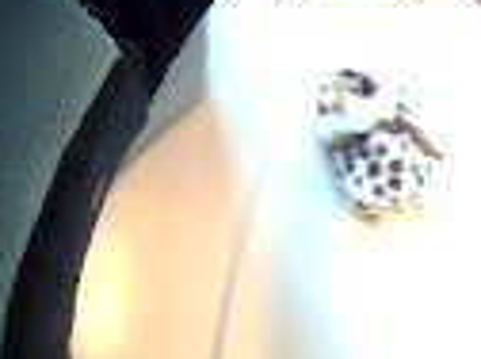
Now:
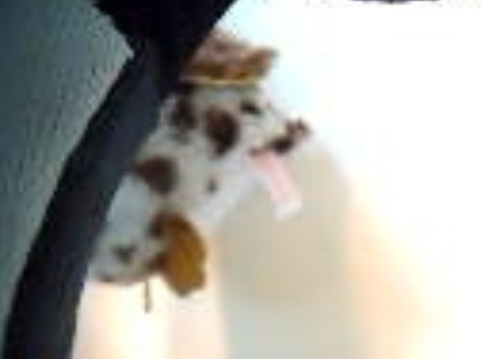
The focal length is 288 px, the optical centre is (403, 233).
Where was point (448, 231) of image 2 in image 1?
[458, 255]
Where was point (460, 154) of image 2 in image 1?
[471, 219]
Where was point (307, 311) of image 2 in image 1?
[393, 272]
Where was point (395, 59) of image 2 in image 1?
[456, 168]
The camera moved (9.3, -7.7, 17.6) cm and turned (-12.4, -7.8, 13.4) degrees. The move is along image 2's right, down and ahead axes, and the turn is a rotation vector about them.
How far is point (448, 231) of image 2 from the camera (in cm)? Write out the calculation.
Same point in image 1: (458, 255)
Lens distortion: small
Corrected for the turn = (458, 255) rotated by (12.4, 7.8, -13.4) degrees = (497, 174)
Parallax in y = 174 − 231 = -57 px
Pixels from centre = 174 − 233 = -59 px
Depth = (focal length × move down − pixels from centre × move ahead) / parallax = (288 × (-7.7) − (-59) × 17.6) / (-57) = (-2217.6 − (-1038.4)) / (-57) = -1179.2 / (-57) = 20.7 cm
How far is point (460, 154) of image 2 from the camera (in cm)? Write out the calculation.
Same point in image 1: (471, 219)
Lens distortion: small
Corrected for the turn = (471, 219) rotated by (12.4, 7.8, -13.4) degrees = (504, 131)
Parallax in x = 504 − 460 = 44 px
Pixels from centre = 504 − 403 = 101 px
Depth = (focal length × move right − pixels from centre × move ahead) / parallax = (288 × 9.3 − 101 × 17.6) / 44 = (2678.4 − 1777.6) / 44 = 900.8 / 44 = 20.5 cm
